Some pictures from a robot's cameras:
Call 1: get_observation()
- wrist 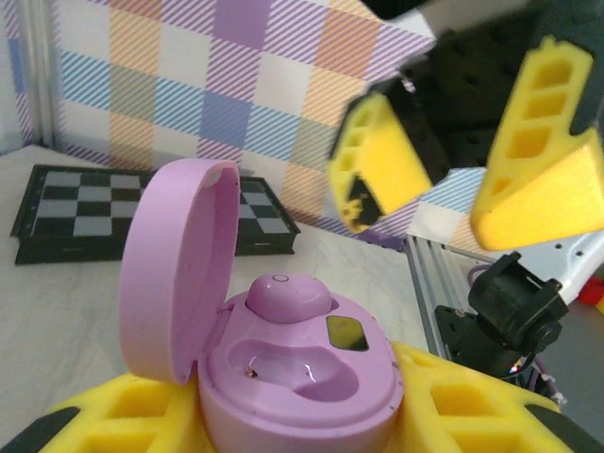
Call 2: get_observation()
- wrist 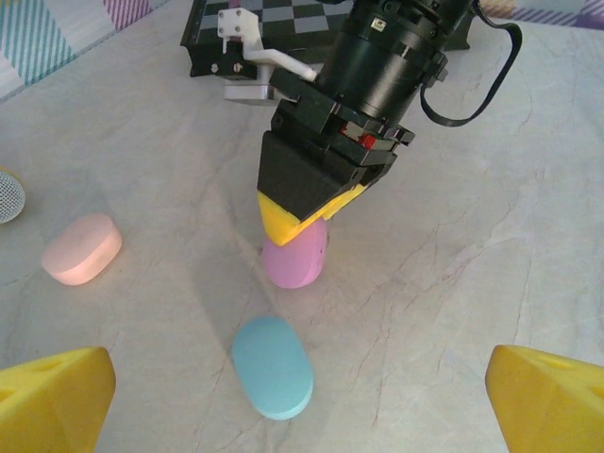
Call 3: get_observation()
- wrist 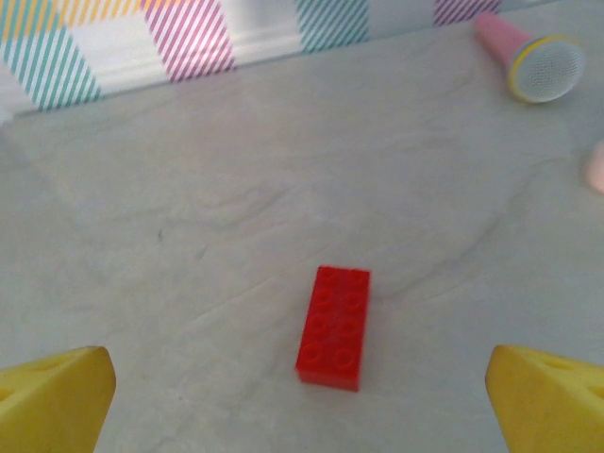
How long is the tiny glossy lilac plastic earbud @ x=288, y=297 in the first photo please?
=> About 2.1 centimeters.
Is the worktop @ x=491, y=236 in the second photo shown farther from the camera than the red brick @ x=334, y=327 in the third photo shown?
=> Yes.
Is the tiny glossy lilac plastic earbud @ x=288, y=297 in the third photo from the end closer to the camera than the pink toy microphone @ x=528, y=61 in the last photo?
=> Yes.
